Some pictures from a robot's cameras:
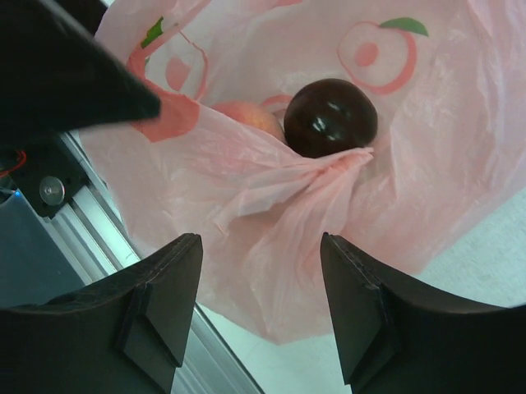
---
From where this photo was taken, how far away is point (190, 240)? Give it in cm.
13.1
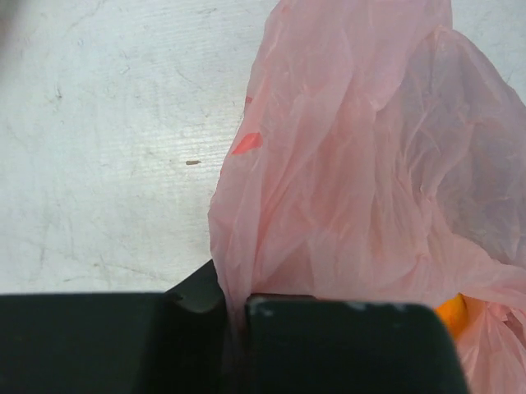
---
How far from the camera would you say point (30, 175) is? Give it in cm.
27.4
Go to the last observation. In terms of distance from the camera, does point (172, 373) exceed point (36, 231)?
no
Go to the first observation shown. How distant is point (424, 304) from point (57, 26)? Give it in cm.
14.1
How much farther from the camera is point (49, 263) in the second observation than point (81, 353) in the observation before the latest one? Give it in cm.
22.8
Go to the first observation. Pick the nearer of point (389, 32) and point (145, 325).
point (145, 325)
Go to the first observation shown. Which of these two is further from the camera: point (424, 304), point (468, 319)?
point (424, 304)
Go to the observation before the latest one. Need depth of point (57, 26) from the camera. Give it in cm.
11.1
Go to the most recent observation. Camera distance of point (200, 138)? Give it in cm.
27.0
